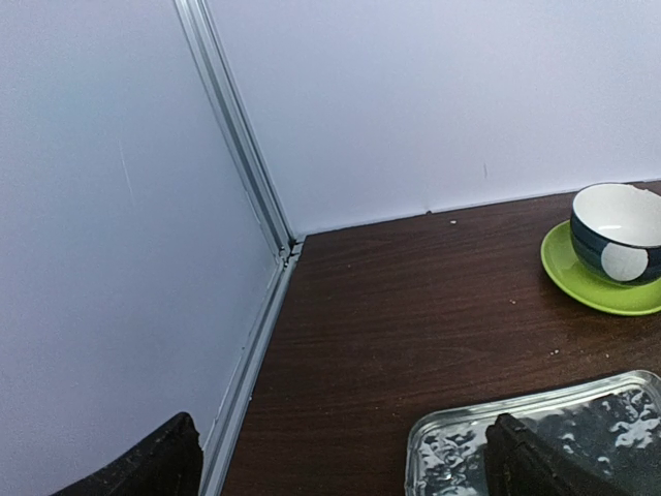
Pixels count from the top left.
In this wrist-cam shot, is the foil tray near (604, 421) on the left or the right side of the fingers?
right
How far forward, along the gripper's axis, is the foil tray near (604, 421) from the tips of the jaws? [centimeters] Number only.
5
